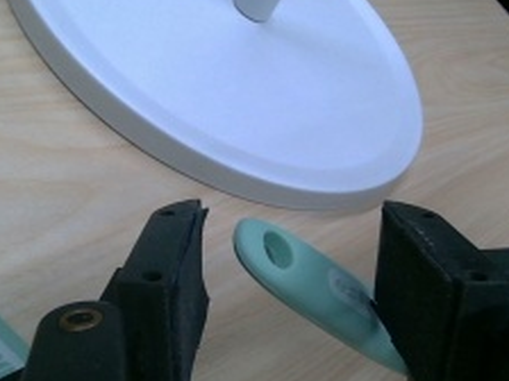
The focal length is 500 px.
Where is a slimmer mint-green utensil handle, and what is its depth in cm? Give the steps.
Location: (287, 266)
Endpoints: (236, 230), (390, 340)
Span in pixels = sqrt((390 - 236)**2 + (340 - 230)**2) = 189 px
True span ~ 3.9 cm
Depth = focal length * true span / span in pixels = 500 * 3.9 / 189 = 10.3 cm
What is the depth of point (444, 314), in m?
0.080
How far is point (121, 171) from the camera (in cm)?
16.2
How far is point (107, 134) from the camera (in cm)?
16.6
